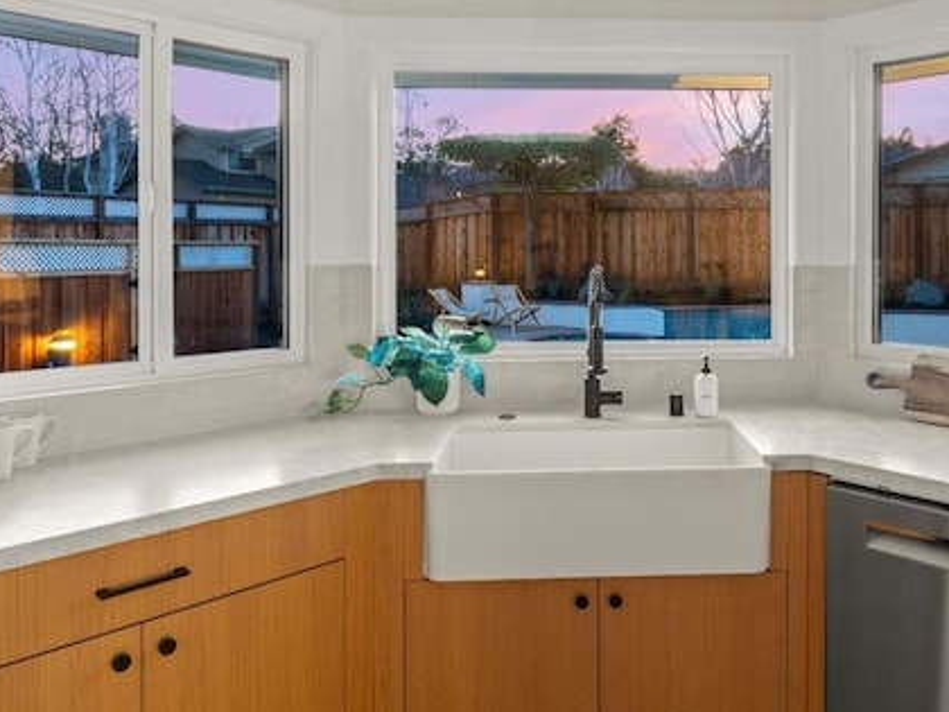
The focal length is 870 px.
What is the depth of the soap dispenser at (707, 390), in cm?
258.6
